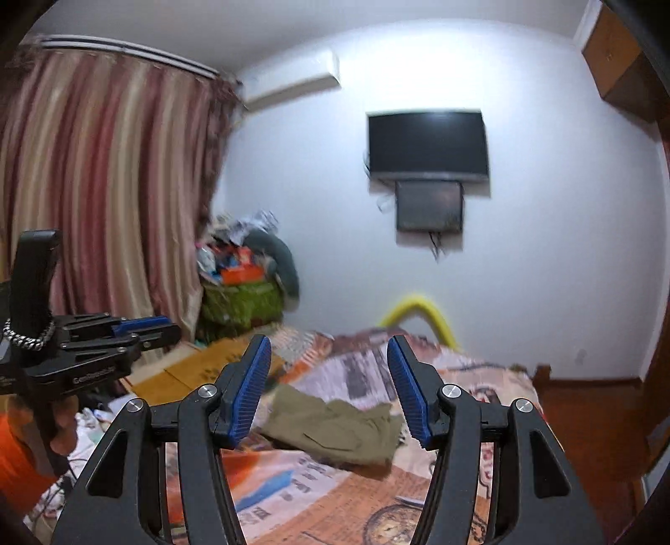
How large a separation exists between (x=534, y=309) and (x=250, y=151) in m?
2.39

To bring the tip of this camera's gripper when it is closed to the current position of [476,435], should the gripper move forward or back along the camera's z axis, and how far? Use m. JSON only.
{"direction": "back", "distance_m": 0.074}

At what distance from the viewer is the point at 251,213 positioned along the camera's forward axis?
1930mm

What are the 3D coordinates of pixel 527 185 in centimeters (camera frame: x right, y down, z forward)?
(116.2, -53.9, 109.3)

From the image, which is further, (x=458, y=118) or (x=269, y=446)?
(x=458, y=118)

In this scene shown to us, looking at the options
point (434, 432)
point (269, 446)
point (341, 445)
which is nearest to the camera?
point (434, 432)

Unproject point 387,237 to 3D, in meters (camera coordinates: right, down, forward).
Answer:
(0.371, -0.256, 1.558)

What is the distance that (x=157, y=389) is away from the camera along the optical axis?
66.9 cm

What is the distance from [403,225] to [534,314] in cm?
100.4

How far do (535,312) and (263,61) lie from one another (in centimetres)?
287.5

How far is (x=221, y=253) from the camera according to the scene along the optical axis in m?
1.86

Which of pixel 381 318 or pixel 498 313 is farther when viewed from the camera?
pixel 381 318

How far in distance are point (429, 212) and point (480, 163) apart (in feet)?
1.40

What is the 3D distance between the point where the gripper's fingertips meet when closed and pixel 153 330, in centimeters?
15.3

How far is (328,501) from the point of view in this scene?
1.032 ft

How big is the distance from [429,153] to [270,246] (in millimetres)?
1190

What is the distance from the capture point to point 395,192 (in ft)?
4.64

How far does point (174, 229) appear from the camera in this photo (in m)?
1.58

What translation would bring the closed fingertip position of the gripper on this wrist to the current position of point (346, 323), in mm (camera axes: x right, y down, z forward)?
(132, 277, 1663)

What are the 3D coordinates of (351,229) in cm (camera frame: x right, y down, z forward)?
(15.9, -32.1, 165.5)

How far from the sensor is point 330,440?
44.2 cm

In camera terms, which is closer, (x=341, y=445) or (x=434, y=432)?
(x=434, y=432)

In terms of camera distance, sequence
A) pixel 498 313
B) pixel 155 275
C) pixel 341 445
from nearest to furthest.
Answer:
pixel 341 445 → pixel 498 313 → pixel 155 275

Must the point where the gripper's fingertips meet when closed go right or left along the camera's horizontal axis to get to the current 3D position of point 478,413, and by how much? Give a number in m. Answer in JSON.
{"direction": "right", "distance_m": 0.046}

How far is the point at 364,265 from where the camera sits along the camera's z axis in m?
1.66

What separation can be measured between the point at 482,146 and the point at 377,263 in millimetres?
986

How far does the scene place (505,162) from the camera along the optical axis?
1.13 meters
